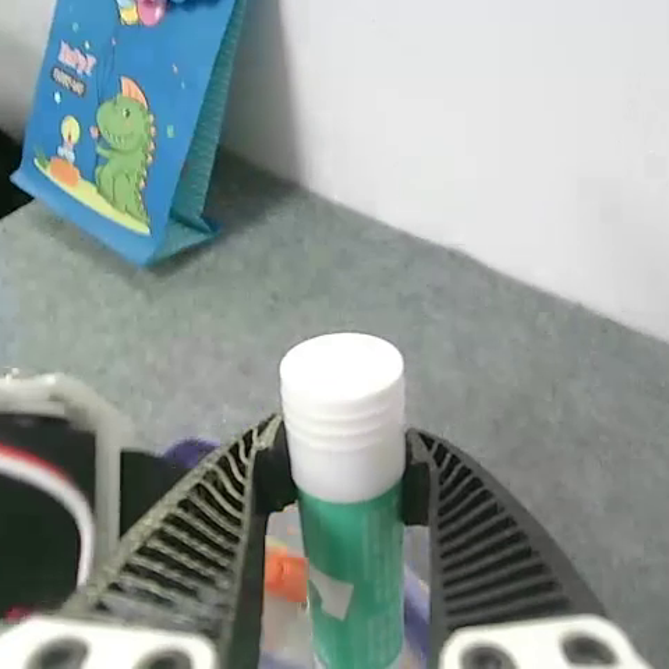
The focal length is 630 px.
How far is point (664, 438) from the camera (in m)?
0.41
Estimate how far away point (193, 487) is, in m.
0.11
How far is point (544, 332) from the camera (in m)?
0.48
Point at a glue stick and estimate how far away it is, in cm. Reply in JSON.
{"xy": [340, 379], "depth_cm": 11.2}
